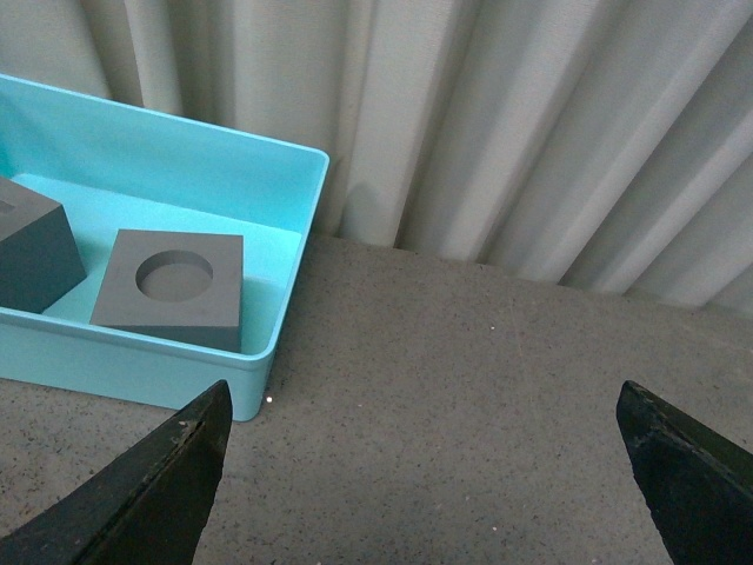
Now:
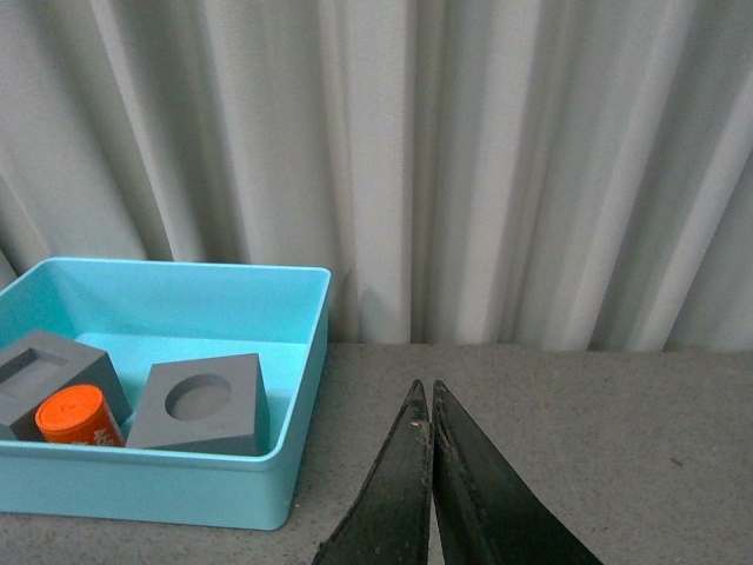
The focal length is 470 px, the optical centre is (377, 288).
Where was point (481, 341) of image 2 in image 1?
[466, 258]
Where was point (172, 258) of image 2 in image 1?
[145, 107]
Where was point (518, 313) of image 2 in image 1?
[506, 236]
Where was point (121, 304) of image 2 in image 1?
[75, 148]
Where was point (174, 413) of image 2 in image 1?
[146, 290]
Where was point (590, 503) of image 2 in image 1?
[548, 431]
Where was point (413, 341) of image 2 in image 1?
[395, 246]
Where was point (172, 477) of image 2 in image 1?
[144, 360]
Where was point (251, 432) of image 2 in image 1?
[235, 325]
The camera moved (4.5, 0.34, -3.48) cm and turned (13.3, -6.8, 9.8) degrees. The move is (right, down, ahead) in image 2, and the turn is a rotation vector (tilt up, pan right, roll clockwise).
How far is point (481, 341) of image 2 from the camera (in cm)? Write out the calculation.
In image 1: (466, 258)
Lens distortion: small
Corrected for the turn = (466, 258) rotated by (-13.3, 6.8, -9.8) degrees = (529, 348)
Parallax in x = 529 - 481 = 48 px
Pixels from centre = 529 - 377 = 152 px
Depth = (focal length * move right - pixels from centre * move ahead) / parallax = (470 * 4.5 - 152 * (-3.48)) / 48 = (2115 - (-528.96)) / 48 = 2643.96 / 48 = 55.1 cm
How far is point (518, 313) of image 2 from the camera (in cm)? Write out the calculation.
In image 1: (506, 236)
Lens distortion: small
Corrected for the turn = (506, 236) rotated by (-13.3, 6.8, -9.8) degrees = (566, 318)
Parallax in x = 566 - 518 = 48 px
Pixels from centre = 566 - 377 = 189 px
Depth = (focal length * move right - pixels from centre * move ahead) / parallax = (470 * 4.5 - 189 * (-3.48)) / 48 = (2115 - (-657.72)) / 48 = 2772.72 / 48 = 57.8 cm
